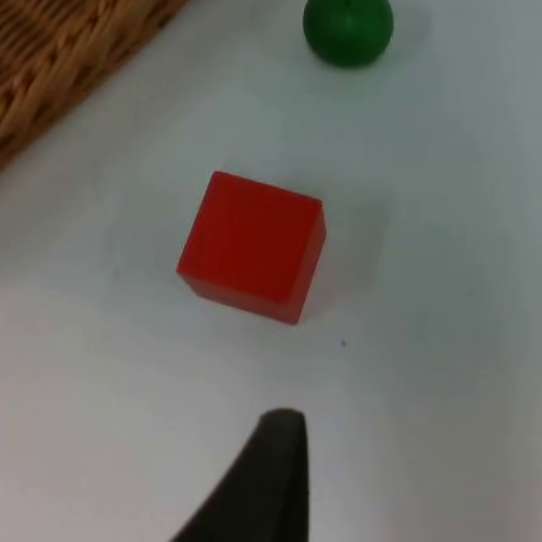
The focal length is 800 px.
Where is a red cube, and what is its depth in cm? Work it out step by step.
Location: (251, 253)
Opposite edges: (234, 305), (272, 186)
Apparent size = √((272 − 234)² + (305 − 186)²) = 125 px
Actual size ≈ 5.6 cm
Distance = focal length × actual size ÷ apparent size = 800 × 5.6 ÷ 125 = 35.8 cm
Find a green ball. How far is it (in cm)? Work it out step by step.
Location: (347, 16)
Opposite edges: (303, 22), (392, 22)
Apparent size = 392 − 303 = 89 px
Actual size ≈ 4.4 cm
Distance = focal length × actual size ÷ apparent size = 800 × 4.4 ÷ 89 = 39.6 cm
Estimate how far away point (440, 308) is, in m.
0.377
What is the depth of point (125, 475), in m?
0.356
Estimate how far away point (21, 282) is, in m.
0.384
